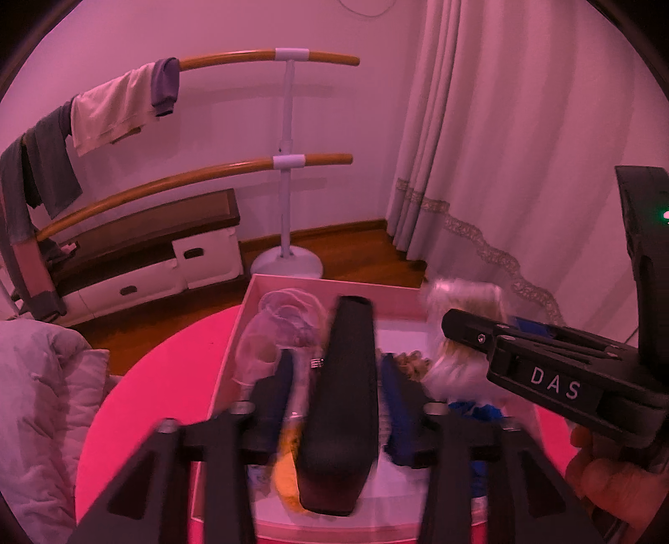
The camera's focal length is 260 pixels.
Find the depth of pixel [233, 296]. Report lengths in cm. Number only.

121.1

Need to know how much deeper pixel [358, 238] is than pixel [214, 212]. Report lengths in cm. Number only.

68.2

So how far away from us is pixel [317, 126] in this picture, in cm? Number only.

99.9

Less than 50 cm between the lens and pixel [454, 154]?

Nope.

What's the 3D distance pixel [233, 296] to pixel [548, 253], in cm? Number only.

136.6

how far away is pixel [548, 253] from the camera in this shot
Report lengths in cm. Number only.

67.3

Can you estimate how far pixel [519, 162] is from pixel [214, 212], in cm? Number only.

119.7

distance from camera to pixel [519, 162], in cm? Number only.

66.6

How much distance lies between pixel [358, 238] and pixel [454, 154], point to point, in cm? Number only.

84.0

